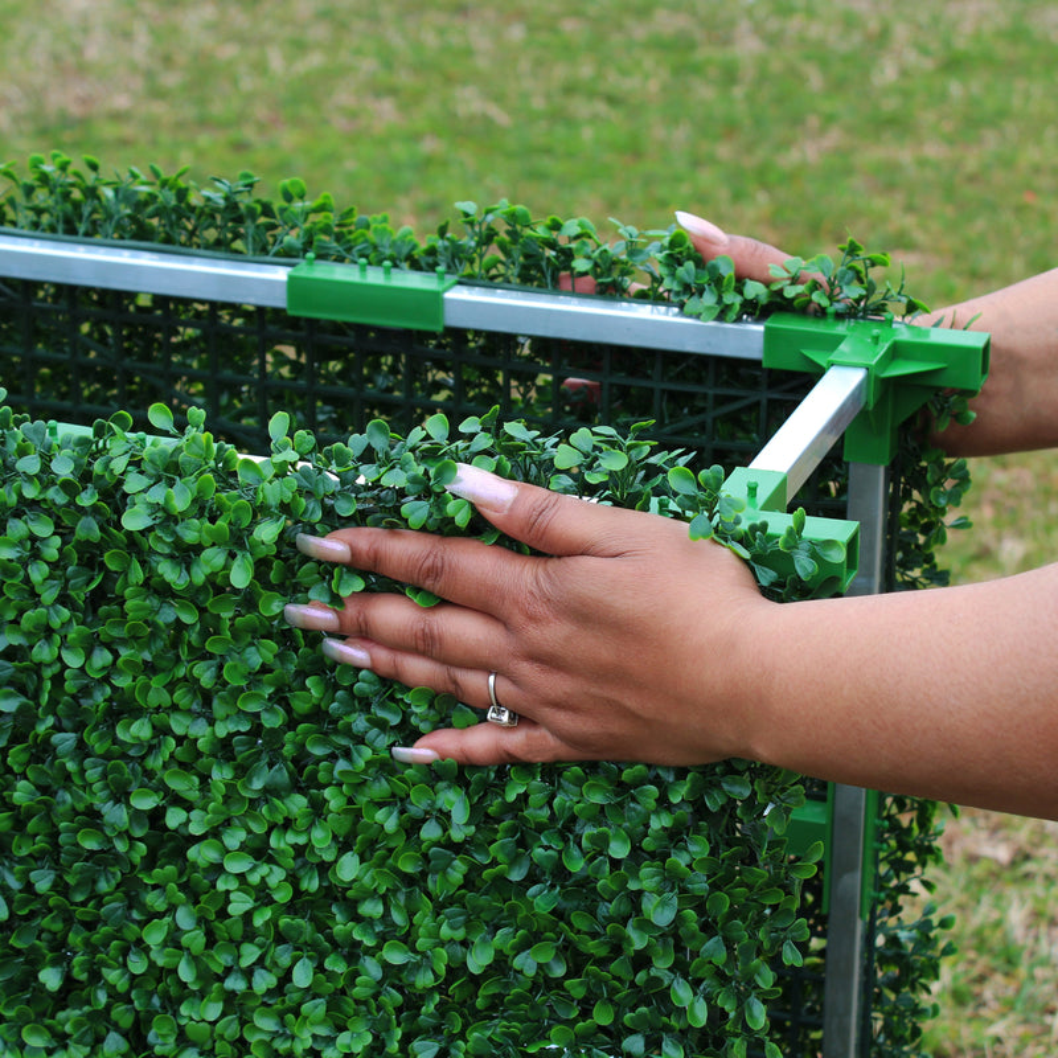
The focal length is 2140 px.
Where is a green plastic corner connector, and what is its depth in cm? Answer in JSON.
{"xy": [885, 368], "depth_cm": 95.9}
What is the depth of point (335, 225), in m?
1.15
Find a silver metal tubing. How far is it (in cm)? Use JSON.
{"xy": [598, 322], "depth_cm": 104.2}
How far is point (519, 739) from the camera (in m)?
0.81
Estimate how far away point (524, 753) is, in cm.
81.1
